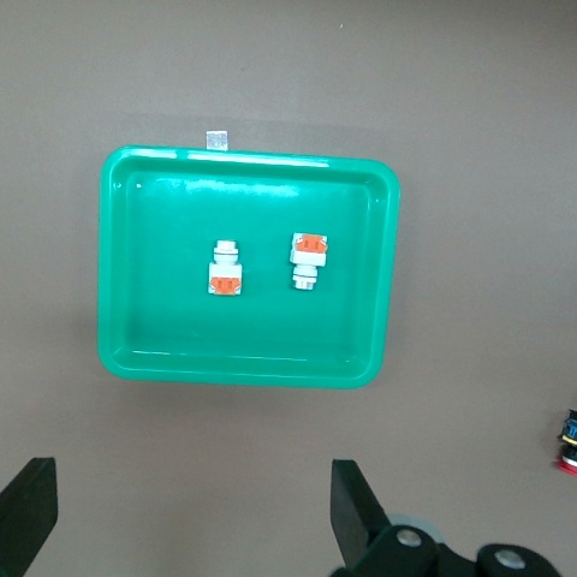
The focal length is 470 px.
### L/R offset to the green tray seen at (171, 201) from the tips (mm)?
left by 52

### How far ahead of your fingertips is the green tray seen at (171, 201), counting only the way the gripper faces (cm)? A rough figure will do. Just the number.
39

